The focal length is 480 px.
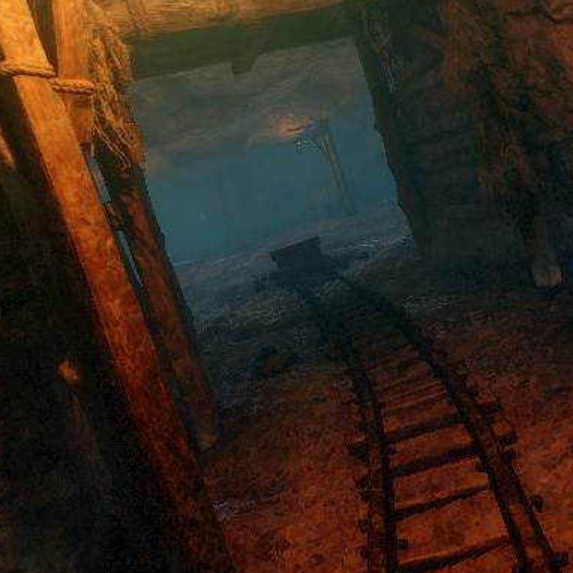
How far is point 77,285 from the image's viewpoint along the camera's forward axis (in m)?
2.62

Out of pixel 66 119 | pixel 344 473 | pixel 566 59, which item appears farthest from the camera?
pixel 566 59

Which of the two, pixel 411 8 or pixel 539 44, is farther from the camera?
pixel 411 8

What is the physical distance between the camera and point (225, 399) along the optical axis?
551 cm

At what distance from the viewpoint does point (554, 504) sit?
2.48 m

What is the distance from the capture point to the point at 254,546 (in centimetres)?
316

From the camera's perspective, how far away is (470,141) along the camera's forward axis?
617cm

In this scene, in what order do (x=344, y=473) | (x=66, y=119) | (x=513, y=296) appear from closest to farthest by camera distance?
1. (x=66, y=119)
2. (x=344, y=473)
3. (x=513, y=296)

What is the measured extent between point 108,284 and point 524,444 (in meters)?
2.67

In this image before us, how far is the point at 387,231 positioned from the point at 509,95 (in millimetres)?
8768

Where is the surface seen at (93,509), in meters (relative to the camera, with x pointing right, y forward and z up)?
(-1.33, 3.89, -1.52)

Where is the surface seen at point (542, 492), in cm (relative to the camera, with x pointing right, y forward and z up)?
(136, 259, -107)

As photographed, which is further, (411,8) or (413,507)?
(411,8)

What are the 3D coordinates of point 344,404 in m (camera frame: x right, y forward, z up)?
(0.55, 4.49, -1.02)

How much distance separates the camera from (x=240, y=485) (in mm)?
4069

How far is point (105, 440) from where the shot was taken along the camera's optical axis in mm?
2917

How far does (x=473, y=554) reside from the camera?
250cm

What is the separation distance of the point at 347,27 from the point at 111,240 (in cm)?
606

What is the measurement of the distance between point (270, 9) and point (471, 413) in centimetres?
385

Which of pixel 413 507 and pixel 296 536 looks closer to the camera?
pixel 413 507

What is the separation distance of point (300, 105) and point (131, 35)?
13418mm

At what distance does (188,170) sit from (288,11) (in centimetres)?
2531

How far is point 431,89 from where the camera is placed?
6.80 meters
